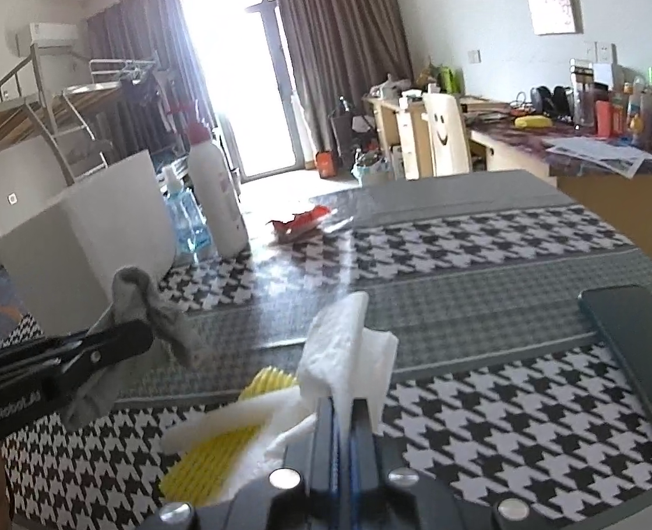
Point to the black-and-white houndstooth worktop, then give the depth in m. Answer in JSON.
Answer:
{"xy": [487, 246], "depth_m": 0.342}

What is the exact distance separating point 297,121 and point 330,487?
13.232ft

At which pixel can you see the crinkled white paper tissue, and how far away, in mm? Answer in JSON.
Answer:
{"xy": [347, 351], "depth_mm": 125}

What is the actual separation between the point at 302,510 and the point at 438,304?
235 mm

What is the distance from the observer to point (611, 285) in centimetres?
24.8

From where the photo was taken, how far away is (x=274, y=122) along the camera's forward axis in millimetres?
3756

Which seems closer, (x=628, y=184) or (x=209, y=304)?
(x=209, y=304)

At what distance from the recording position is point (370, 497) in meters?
0.07

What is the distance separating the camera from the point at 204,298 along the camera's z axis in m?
0.37

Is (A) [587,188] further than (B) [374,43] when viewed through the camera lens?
No

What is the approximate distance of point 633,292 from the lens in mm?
213

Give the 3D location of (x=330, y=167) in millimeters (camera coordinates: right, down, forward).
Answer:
(40, -958, 3413)

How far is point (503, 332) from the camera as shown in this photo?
0.763 feet

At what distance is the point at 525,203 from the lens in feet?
1.38

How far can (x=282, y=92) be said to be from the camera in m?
3.59

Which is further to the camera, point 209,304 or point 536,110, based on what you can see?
point 536,110

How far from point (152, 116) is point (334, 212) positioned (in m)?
3.88

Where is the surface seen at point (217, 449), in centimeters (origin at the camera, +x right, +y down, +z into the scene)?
(-6.4, 10.3, 17.9)

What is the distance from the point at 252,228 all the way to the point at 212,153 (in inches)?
5.82
